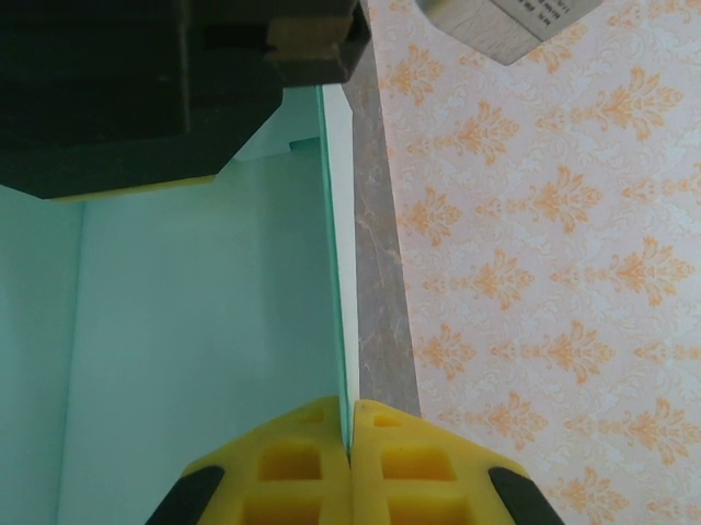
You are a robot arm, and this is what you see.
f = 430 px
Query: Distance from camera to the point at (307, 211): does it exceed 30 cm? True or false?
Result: False.
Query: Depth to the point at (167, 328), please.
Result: 13.9 cm.
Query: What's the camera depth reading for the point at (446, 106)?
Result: 41.9 cm.
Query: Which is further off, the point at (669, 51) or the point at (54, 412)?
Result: The point at (669, 51).
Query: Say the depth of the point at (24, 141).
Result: 3.7 cm.
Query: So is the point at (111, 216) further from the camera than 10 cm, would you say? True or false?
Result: True.
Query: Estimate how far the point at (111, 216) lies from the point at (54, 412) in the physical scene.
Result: 6.6 cm.
